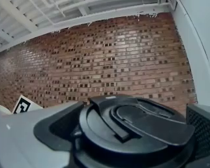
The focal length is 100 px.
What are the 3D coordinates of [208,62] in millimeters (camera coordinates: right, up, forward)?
(900, 131, 560)

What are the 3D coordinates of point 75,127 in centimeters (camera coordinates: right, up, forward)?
(-2.9, -4.2, 9.9)

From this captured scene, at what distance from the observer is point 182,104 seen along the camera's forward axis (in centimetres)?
94.1

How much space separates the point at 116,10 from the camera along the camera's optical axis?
1313 millimetres

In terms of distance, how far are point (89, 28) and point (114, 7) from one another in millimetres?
737

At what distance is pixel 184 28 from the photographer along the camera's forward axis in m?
0.85

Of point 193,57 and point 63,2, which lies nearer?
point 193,57

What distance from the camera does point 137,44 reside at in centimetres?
123.9

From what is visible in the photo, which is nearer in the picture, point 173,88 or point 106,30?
point 173,88

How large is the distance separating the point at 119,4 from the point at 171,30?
1.22m

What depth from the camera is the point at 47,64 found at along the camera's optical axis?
5.930 feet

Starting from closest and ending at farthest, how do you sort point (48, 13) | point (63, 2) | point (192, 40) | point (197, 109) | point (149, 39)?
point (197, 109) → point (192, 40) → point (149, 39) → point (63, 2) → point (48, 13)

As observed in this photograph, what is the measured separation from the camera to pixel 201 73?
0.70 metres

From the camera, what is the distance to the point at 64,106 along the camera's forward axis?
0.10 m

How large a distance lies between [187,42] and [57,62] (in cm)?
203.3

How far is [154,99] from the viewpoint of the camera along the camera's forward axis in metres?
1.08

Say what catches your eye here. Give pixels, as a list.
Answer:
- lid (133, 137)

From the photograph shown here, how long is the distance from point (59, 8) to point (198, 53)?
90.44 inches
